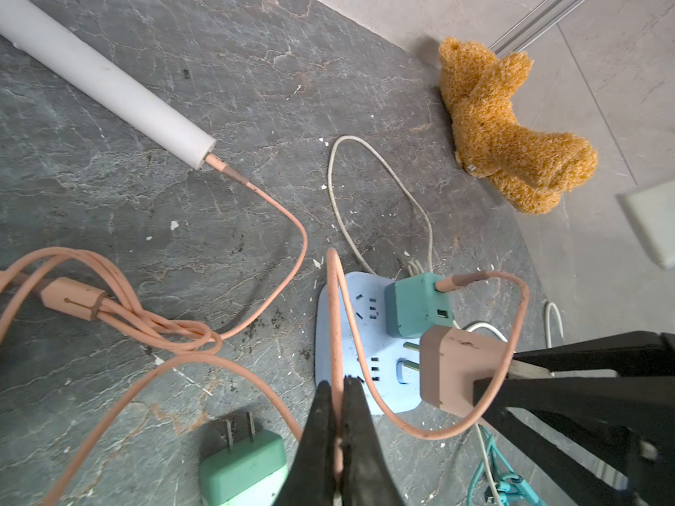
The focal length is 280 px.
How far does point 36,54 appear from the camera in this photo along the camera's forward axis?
0.158m

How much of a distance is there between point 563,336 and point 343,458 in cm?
66.3

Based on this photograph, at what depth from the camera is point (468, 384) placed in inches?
6.01

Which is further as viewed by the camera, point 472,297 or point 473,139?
point 473,139

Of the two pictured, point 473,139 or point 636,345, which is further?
point 473,139

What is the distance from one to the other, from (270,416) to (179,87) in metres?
0.235

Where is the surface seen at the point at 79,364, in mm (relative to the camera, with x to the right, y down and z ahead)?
(-128, 51, 143)

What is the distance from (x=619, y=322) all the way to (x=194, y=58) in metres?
0.741

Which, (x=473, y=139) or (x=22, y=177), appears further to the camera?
(x=473, y=139)

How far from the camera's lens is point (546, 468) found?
0.127m

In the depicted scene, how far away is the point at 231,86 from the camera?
0.245 metres

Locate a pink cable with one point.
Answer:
(305, 244)

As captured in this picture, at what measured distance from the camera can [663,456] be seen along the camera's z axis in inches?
3.80

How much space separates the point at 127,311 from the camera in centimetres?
14.5

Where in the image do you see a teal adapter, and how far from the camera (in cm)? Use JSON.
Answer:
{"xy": [413, 306], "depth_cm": 21.0}

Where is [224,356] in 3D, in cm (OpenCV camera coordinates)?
(-7.2, 6.2, 18.4)

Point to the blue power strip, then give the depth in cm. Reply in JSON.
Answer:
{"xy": [373, 333], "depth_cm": 22.0}

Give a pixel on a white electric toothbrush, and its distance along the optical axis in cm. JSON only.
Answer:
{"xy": [111, 87], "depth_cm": 16.9}

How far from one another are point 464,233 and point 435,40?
367 mm

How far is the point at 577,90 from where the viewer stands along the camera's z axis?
0.518 metres

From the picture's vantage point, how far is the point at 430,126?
1.508 feet
